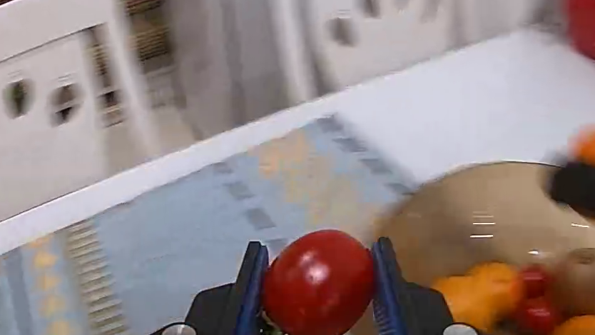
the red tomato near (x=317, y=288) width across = 2.6 cm
